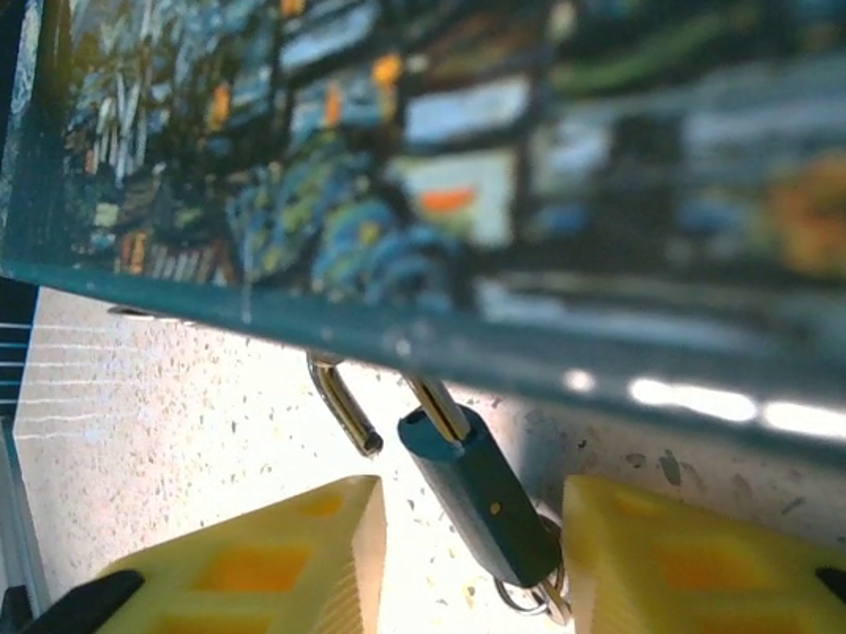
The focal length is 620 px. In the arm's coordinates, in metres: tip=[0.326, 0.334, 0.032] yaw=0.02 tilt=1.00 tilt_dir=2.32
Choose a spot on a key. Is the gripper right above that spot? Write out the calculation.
Key: pixel (463, 481)
Where the gripper would land: (473, 503)
Error right in the image ≈ 0.005 m
Error up in the image ≈ 0.004 m
Image right, in the arm's axes = (cos(yaw), sin(yaw)) = (cos(0.02), sin(0.02)) = (1.000, 0.020)
Image up, in the arm's axes = (-sin(yaw), cos(yaw)) = (-0.020, 1.000)
Move = error right × image right + error up × image up = 0.005 × (1.000, 0.020) + 0.004 × (-0.020, 1.000) = (0.005, 0.004) m
New position = tip + move = (0.326, 0.334) + (0.005, 0.004) = (0.331, 0.338) m
Length of the move = √(0.005² + 0.004²) = 0.006 m
Lined up (within 0.02 m)? 0.006 < 0.02, so yes
